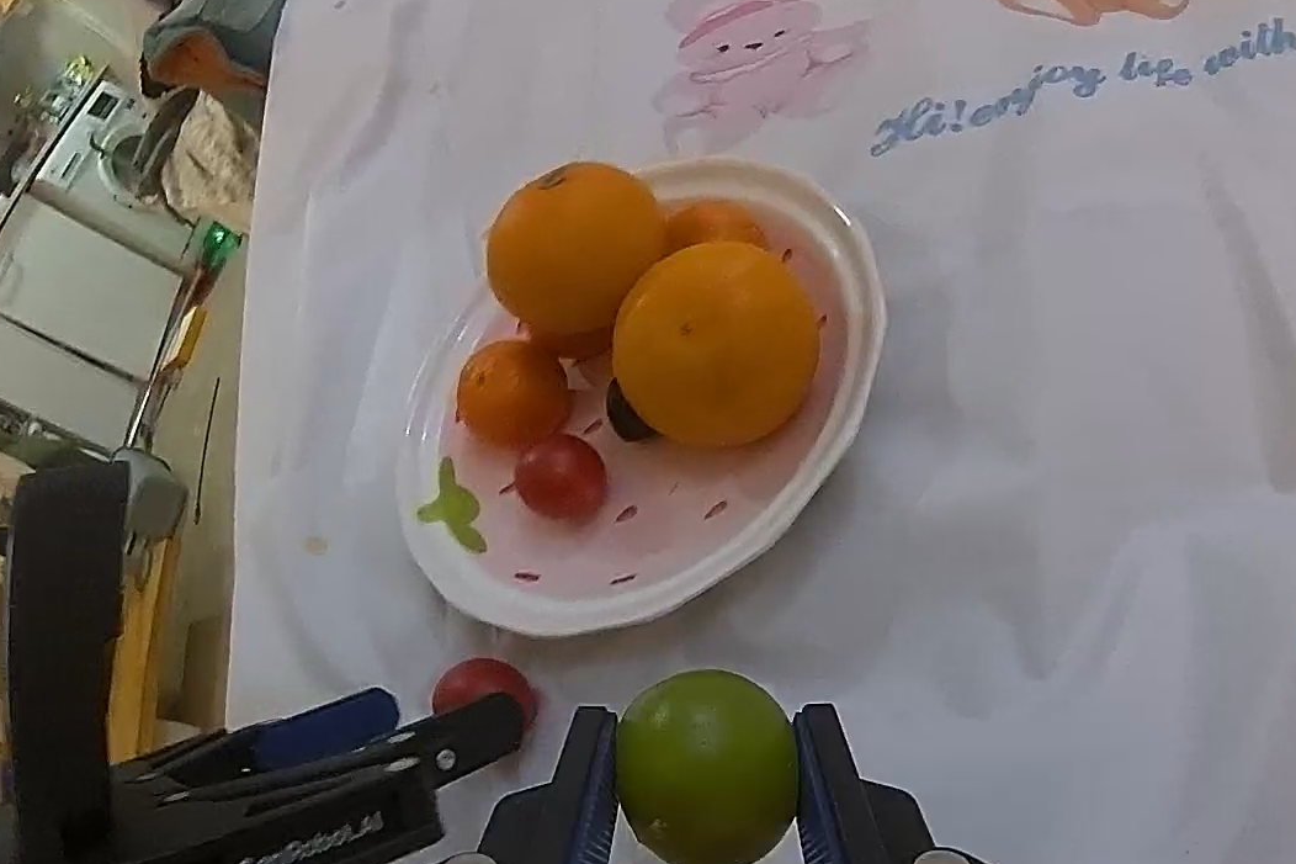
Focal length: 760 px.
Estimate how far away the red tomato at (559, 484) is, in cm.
26.8
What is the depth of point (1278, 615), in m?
0.147
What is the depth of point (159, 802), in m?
0.127
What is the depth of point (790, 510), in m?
0.207
